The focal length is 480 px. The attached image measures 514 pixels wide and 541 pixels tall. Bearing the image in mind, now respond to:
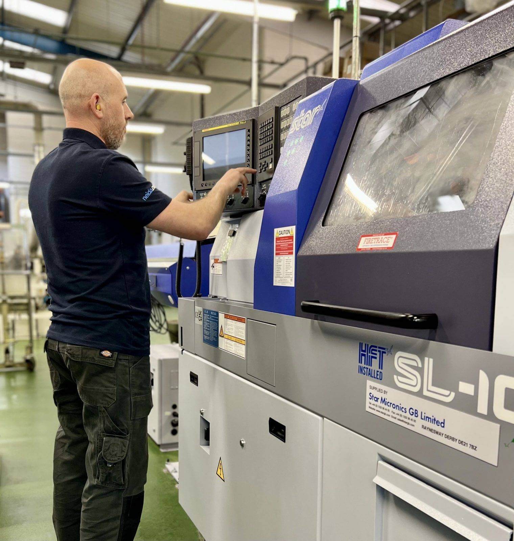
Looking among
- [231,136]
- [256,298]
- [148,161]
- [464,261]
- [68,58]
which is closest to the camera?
[464,261]

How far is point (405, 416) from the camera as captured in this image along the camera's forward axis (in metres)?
0.79

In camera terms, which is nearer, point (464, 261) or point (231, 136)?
point (464, 261)

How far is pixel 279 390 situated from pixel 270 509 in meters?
0.32

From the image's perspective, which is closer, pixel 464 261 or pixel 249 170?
pixel 464 261

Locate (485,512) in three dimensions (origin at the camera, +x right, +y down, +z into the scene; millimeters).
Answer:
(313, 331, 661)

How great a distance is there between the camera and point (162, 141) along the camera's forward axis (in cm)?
1322

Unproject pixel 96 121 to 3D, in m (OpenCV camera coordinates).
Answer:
(-0.47, -0.44, 1.41)

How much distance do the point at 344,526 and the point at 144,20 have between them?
28.2 ft

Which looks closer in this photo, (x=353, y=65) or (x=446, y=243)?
(x=446, y=243)

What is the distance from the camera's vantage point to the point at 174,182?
12781 millimetres

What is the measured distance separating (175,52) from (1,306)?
4943 millimetres

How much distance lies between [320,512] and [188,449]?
33.1 inches

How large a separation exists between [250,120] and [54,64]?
810 cm

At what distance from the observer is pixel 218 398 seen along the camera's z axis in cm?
152

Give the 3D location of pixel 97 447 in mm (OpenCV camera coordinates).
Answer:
(-425, 473, 1289)

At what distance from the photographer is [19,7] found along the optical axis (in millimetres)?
8211

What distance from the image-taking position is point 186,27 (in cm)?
809

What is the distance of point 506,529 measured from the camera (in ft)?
2.05

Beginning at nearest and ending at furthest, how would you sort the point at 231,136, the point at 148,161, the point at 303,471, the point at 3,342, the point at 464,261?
the point at 464,261 < the point at 303,471 < the point at 231,136 < the point at 3,342 < the point at 148,161

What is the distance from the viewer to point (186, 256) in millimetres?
2469

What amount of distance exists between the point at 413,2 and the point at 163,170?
23.6 ft

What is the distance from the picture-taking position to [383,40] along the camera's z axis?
16.9 ft
